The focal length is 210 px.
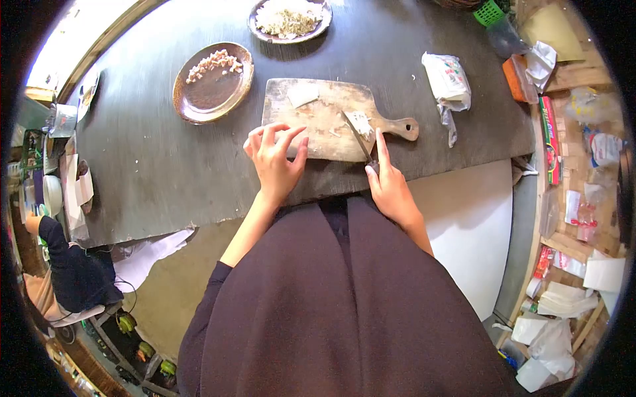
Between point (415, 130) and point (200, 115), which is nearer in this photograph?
point (200, 115)

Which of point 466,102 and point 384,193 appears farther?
point 466,102

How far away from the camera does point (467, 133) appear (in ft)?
1.325

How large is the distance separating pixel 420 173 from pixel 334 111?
22.8cm

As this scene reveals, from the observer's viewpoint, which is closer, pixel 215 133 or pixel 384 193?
pixel 384 193

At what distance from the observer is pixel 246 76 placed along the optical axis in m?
0.338

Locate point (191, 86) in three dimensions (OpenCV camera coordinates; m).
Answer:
(-0.289, -0.245, 0.340)

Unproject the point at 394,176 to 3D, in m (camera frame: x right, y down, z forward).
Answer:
(0.122, -0.033, 0.324)

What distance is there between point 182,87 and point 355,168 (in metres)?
0.426

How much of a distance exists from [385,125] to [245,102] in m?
0.287

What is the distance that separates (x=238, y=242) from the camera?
345 millimetres

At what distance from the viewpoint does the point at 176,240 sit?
3.489 feet

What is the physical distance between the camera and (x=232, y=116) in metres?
0.368

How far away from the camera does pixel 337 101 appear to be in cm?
36.6

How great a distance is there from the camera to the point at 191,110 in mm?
338

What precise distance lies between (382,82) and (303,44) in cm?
19.2

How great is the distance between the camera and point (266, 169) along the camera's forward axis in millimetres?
319

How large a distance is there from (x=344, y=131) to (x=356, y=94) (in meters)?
0.083

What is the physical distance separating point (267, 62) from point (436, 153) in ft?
1.387

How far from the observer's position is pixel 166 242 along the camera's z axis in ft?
2.996

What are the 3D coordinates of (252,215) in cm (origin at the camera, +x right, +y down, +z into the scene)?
(-12.1, 3.3, 34.5)
